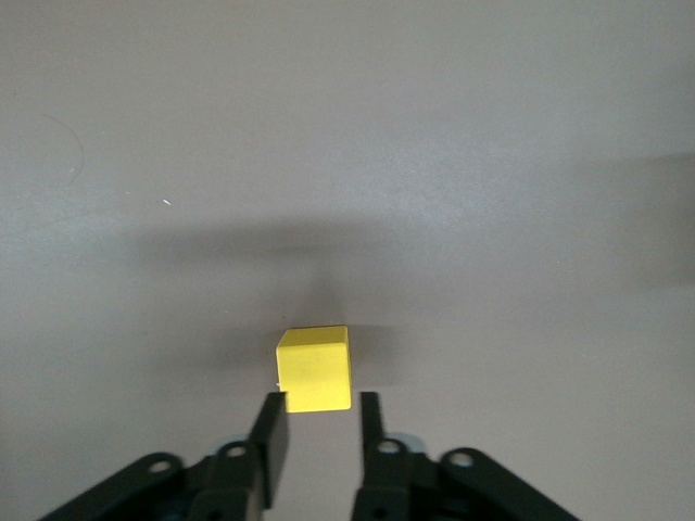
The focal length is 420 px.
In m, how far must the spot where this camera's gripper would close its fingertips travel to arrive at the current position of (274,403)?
0.024

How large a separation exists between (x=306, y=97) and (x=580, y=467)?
37.2cm

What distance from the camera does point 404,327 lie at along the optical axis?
337 millimetres

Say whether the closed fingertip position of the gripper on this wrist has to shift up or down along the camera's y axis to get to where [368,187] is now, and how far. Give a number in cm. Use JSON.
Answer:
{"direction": "up", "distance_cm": 11.8}

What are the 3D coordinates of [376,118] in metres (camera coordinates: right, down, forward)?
(0.020, -0.109, 0.319)

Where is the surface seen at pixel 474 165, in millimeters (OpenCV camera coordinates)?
(95, -74, 321)

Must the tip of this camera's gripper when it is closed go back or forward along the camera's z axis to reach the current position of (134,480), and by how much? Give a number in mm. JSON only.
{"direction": "back", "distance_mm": 61}

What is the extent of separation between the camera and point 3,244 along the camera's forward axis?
0.336 meters

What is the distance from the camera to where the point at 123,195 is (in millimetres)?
330

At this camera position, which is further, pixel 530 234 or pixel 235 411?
pixel 235 411

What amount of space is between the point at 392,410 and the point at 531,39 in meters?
0.307

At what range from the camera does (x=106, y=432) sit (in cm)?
35.2

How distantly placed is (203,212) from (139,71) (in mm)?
117

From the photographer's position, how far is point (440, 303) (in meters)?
0.334

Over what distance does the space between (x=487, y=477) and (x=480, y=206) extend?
9.92 inches

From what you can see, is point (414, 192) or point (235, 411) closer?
point (414, 192)

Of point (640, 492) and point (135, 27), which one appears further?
point (640, 492)

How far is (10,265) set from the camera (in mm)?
338

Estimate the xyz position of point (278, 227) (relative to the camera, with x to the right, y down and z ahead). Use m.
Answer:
(-0.056, -0.027, 0.330)

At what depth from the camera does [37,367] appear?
34.6cm

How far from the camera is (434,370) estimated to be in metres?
0.340

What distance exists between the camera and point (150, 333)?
34.2 centimetres

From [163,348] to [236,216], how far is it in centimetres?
12.5

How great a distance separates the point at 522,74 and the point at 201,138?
249 mm

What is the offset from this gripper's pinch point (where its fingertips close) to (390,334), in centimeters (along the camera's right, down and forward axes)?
(4.3, -0.1, 17.4)
